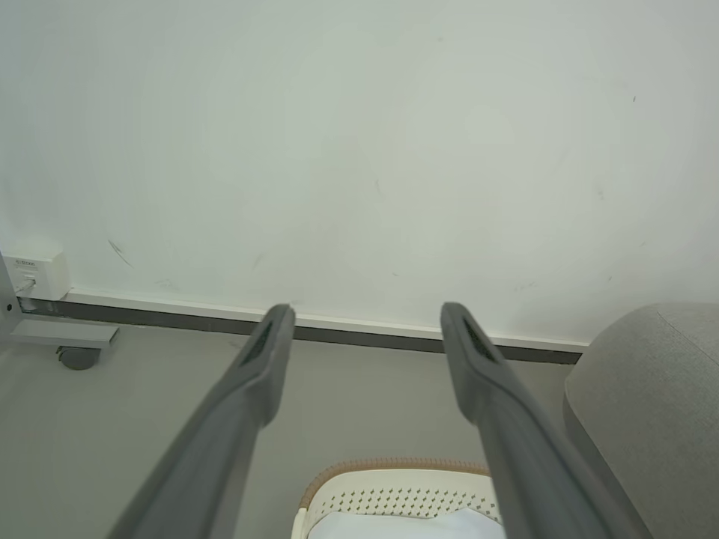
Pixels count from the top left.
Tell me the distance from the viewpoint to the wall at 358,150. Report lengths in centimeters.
63.8 cm
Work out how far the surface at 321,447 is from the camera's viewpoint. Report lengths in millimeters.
611 mm
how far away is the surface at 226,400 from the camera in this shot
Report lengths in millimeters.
75 mm
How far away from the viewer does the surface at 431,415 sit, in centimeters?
71.4 cm
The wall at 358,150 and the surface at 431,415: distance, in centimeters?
52.2 cm
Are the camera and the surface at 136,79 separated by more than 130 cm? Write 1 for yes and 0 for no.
0
